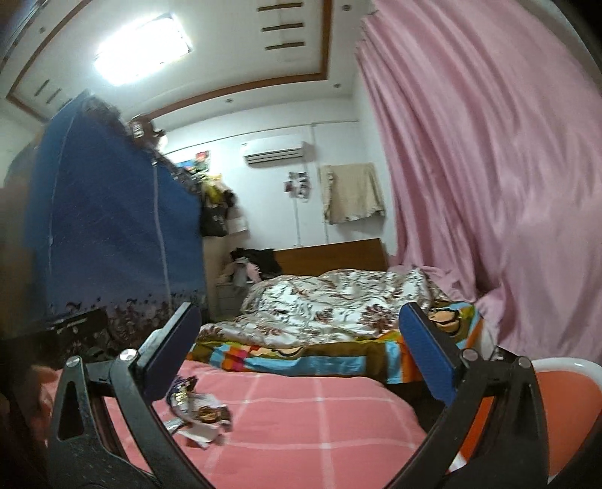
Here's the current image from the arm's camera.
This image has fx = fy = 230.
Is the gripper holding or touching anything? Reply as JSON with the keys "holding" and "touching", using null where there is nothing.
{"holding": null, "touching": null}
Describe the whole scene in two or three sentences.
This is a bedroom with white walls, a bright ceiling light and an air conditioner high on the back wall. A bed with floral and multicoloured bedding stands in front of a wooden headboard, with a pink curtain to the right and a large blue cover to the left. In the foreground, a crumpled silvery wrapper lies on pink checked cloth near the open gripper.
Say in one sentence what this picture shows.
A gripper's view of a bedroom, with a pink checked surface up close, a bed with patterned bedding behind it, and a long pink curtain on the right.
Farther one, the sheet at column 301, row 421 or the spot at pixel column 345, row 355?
the spot at pixel column 345, row 355
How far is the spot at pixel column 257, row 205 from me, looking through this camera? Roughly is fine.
approx. 10 feet
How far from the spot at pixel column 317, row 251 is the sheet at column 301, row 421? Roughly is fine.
approx. 8 feet
